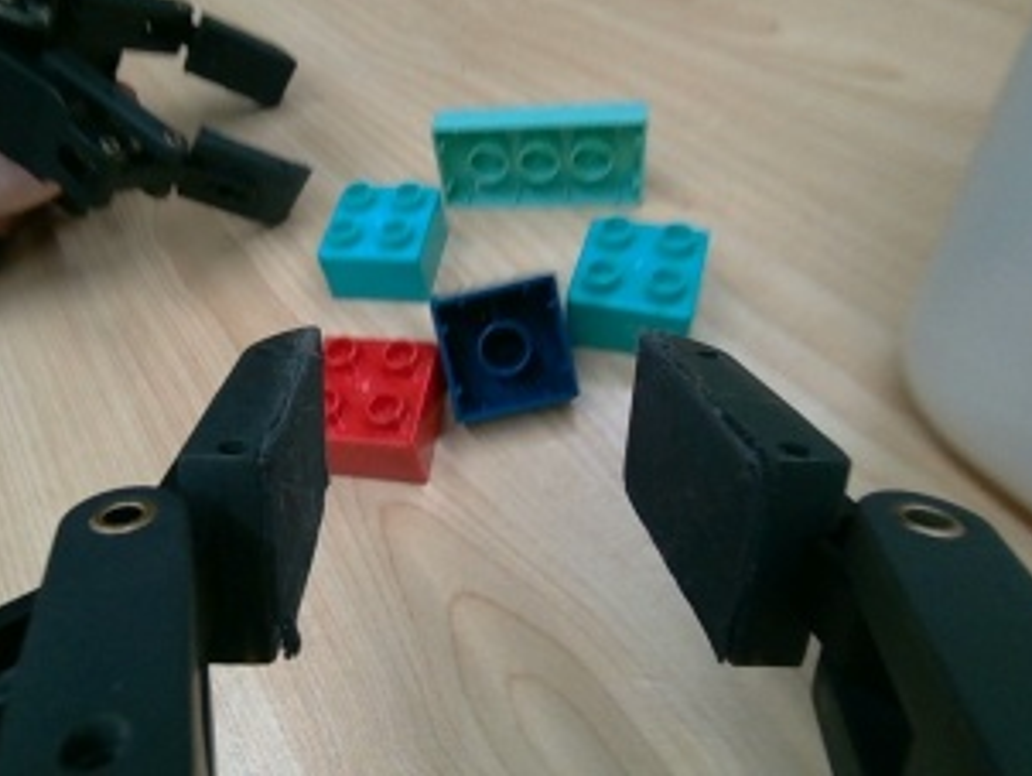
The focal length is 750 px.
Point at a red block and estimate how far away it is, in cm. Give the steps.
Location: (381, 374)
Edges: (384, 340), (384, 476)
Span in the image = 476 - 340 = 136 px
Actual span ≈ 3.4 cm
Depth = focal length × actual span / span in the image = 750 × 3.4 / 136 = 18.8 cm
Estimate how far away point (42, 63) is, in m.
0.21
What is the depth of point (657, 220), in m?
0.23
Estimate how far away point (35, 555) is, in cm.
19.7
